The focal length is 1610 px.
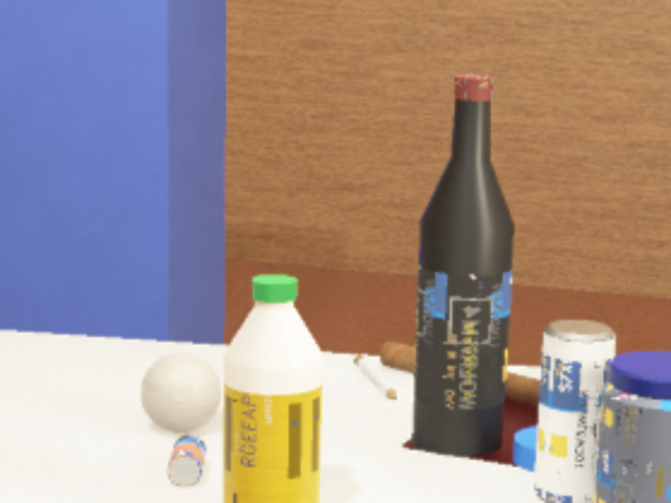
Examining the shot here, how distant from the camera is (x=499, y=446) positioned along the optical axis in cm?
130.9

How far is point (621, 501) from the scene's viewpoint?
109.1 centimetres

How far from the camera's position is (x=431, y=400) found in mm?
1290

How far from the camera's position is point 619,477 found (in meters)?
1.090

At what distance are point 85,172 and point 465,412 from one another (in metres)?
1.221

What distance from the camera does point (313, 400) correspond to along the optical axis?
43.34 inches

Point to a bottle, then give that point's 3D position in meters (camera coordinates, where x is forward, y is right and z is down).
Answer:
[462,292], at (1.263, 0.101, 0.032)

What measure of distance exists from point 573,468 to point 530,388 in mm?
254

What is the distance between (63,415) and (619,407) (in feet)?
1.703

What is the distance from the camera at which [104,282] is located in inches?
95.01

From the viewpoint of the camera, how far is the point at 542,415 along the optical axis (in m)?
1.182

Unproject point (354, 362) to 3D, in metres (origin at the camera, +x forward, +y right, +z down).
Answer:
(1.553, 0.019, 0.107)

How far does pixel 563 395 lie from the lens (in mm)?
1163

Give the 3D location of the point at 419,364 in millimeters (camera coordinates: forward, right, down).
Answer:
(1298, 68, 92)

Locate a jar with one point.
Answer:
(660,451)

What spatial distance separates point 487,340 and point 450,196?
0.118 metres
